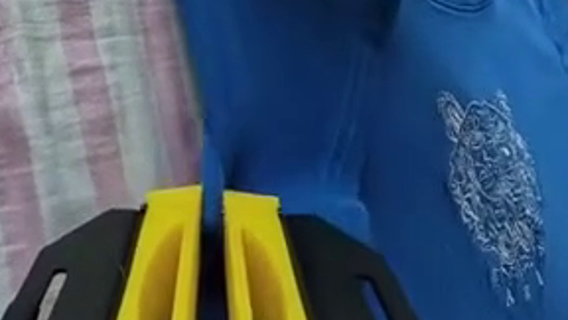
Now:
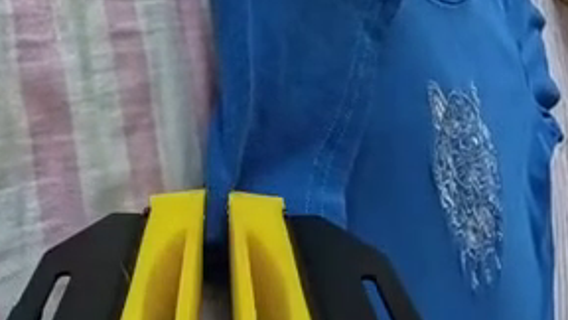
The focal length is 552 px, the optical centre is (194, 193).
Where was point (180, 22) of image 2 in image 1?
[148, 55]
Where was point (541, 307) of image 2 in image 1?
out of view
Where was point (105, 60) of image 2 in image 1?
[65, 96]
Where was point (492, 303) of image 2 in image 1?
out of view
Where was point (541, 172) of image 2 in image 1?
out of view
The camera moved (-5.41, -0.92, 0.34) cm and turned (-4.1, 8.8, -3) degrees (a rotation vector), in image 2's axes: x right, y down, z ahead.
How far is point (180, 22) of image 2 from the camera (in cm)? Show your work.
Same point in image 1: (148, 55)
Lens distortion: small
With the camera's turn undone = (148, 55) rotated by (4.1, -8.8, 3) degrees = (68, 4)
Disparity in x = 68 − 180 = -112 px
Pixels from centre = 68 − 194 = -126 px
Depth = (focal length × move right − pixels from centre × move ahead) ÷ disparity = (552 × (-5.41) − (-126) × 0.34) ÷ (-112) = (-2986.32 − (-42.84)) ÷ (-112) = -2943.48 ÷ (-112) = 26.3 cm
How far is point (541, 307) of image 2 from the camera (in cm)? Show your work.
Same point in image 1: out of view, so can't triangulate
Depth ≈ 63.4 cm
